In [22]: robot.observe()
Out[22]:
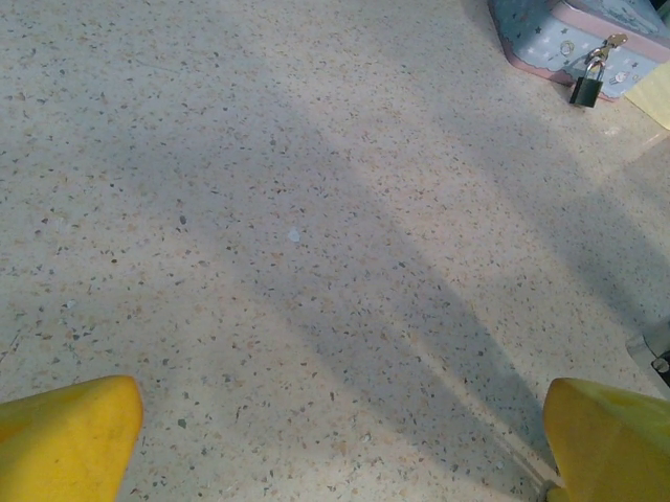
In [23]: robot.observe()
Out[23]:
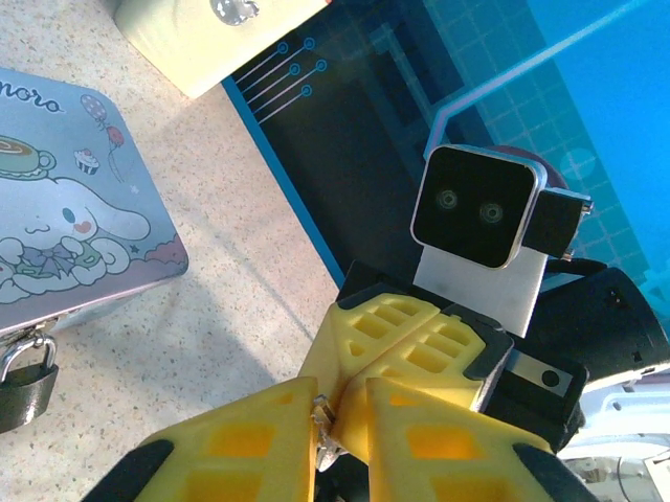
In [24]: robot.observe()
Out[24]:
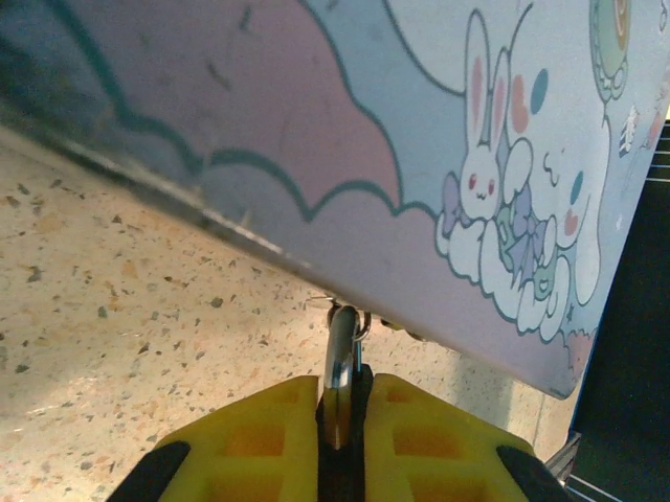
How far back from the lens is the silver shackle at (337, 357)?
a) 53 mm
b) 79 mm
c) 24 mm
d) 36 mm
b
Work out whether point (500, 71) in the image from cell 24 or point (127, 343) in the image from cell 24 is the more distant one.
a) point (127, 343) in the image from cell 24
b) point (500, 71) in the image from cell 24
a
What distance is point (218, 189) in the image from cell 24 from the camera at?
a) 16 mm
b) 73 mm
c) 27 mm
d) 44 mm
d
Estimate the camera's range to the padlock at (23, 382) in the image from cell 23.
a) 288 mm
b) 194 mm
b
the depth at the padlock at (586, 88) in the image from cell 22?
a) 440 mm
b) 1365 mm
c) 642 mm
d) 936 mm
a
